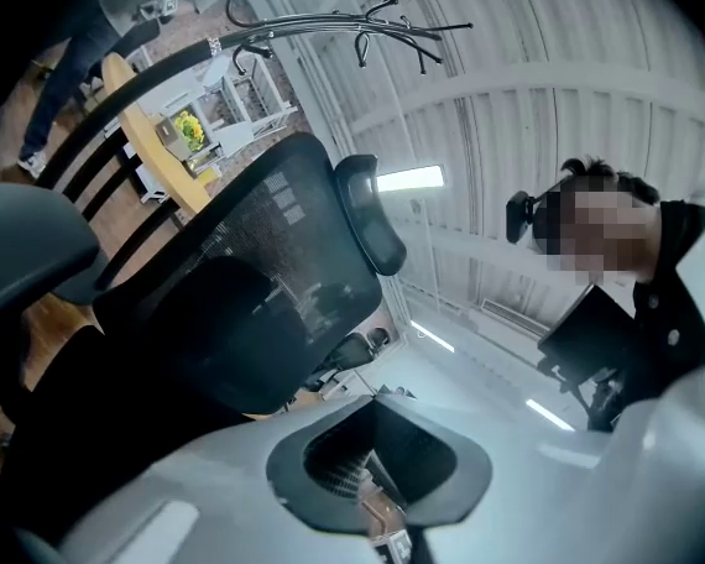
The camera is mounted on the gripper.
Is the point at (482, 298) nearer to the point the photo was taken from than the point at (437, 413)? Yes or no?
no

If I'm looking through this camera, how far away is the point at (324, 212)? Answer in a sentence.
It's about 0.42 meters away.

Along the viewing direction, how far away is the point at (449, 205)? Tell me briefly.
Close to 2.07 meters.

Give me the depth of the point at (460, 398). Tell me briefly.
3.02 meters, roughly.

